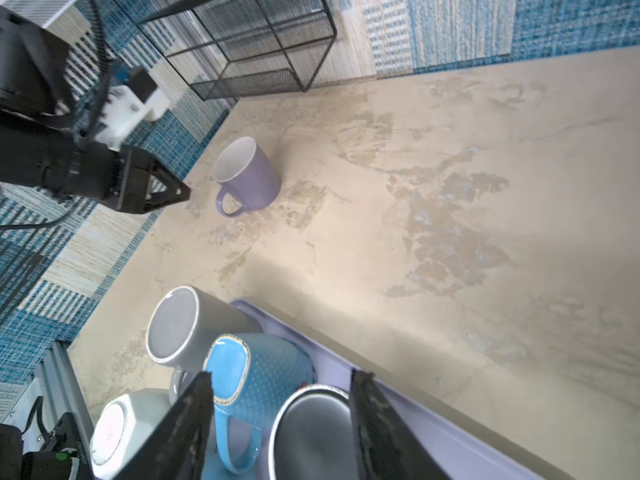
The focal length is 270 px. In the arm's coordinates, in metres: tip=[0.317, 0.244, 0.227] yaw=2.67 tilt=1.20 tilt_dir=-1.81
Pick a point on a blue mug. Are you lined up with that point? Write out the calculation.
Blue mug: at (259, 365)
Spot straight below the gripper: (398, 433)
Error right in the picture ≈ -0.083 m
Error up in the picture ≈ 0.042 m
Picture right, in the arm's axes = (cos(yaw), sin(yaw)) = (cos(2.67), sin(2.67)) = (-0.891, 0.454)
Picture up, in the arm's axes = (-sin(yaw), cos(yaw)) = (-0.454, -0.891)
Move = error right * picture right + error up * picture up = -0.083 * (-0.891, 0.454) + 0.042 * (-0.454, -0.891) = (0.055, -0.075) m
New position = tip + move = (0.317, 0.244) + (0.055, -0.075) = (0.372, 0.169) m
Length of the move = sqrt(0.055^2 + (-0.075)^2) = 0.093 m
Lined up (within 0.02 m)? 0.093 >= 0.02, so no
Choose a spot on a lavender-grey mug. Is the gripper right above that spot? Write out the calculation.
Lavender-grey mug: at (243, 171)
Spot straight below the gripper: (398, 433)
Error right in the picture ≈ -0.127 m
Error up in the picture ≈ 0.304 m
Picture right, in the arm's axes = (cos(yaw), sin(yaw)) = (cos(2.67), sin(2.67)) = (-0.891, 0.454)
Picture up, in the arm's axes = (-sin(yaw), cos(yaw)) = (-0.454, -0.891)
Move = error right * picture right + error up * picture up = -0.127 * (-0.891, 0.454) + 0.304 * (-0.454, -0.891) = (-0.025, -0.329) m
New position = tip + move = (0.317, 0.244) + (-0.025, -0.329) = (0.292, -0.085) m
Length of the move = sqrt((-0.025)^2 + (-0.329)^2) = 0.330 m
Lined up (within 0.02 m)? 0.330 >= 0.02, so no
